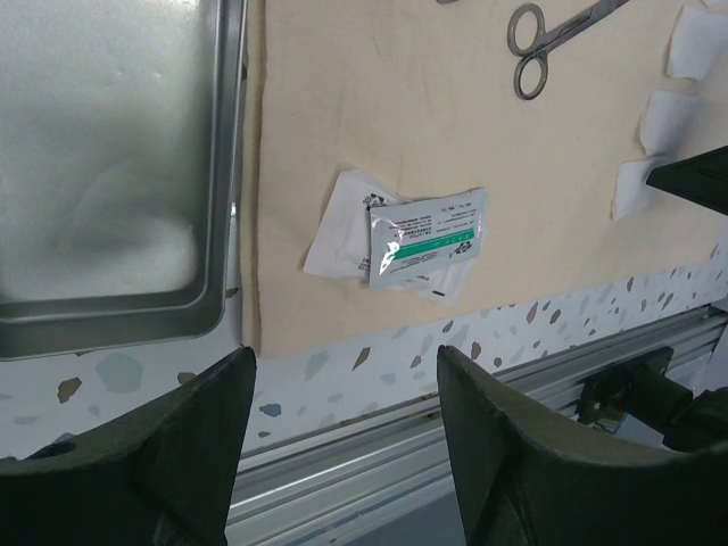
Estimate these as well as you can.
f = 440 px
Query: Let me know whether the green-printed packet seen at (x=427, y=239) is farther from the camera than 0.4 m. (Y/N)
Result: N
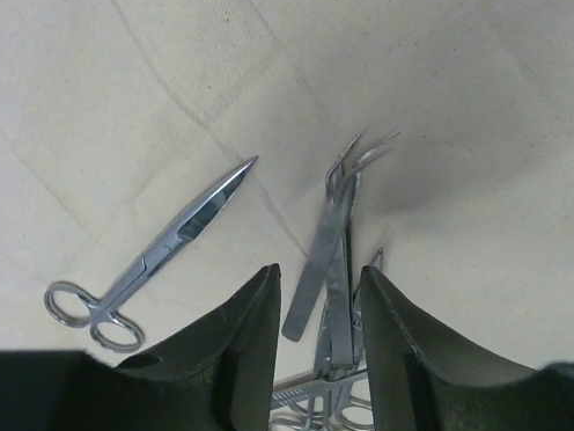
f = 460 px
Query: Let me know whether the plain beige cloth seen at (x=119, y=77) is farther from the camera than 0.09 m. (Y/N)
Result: Y
